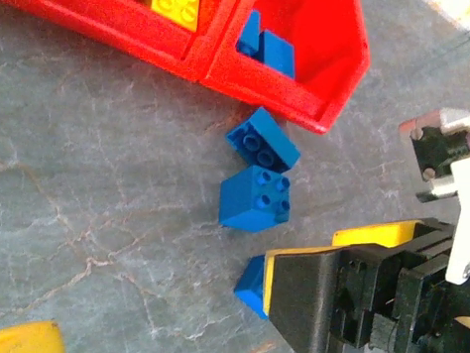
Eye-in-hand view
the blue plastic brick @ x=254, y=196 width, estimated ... 4.9 centimeters.
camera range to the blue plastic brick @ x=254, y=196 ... 24.7 centimeters.
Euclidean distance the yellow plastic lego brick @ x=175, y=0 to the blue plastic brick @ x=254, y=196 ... 13.4 centimeters.
